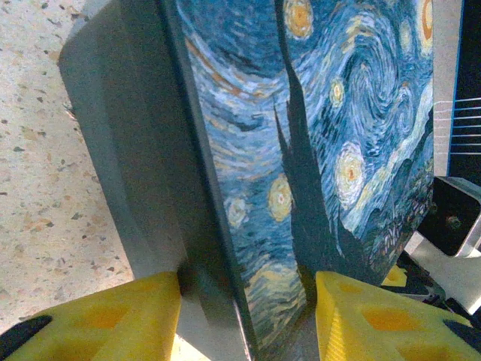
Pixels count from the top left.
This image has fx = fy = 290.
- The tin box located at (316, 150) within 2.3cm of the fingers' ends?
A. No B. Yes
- A
